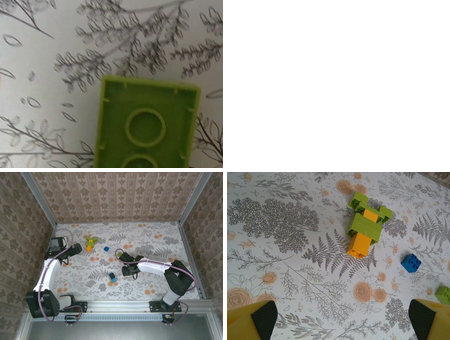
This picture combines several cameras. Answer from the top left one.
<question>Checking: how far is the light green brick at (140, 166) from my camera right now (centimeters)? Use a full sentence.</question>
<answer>The distance between the lens and the light green brick at (140, 166) is 9.2 cm.</answer>
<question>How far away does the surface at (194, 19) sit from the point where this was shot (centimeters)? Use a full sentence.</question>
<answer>In this image, the depth of the surface at (194, 19) is roughly 10.4 cm.</answer>
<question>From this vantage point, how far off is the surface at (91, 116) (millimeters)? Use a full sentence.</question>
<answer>The depth of the surface at (91, 116) is 112 mm.</answer>
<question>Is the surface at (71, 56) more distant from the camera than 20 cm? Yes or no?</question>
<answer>No</answer>
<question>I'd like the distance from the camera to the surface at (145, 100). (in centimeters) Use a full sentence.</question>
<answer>The surface at (145, 100) sits 9.4 cm from the camera.</answer>
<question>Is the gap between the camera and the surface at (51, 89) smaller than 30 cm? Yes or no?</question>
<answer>Yes</answer>
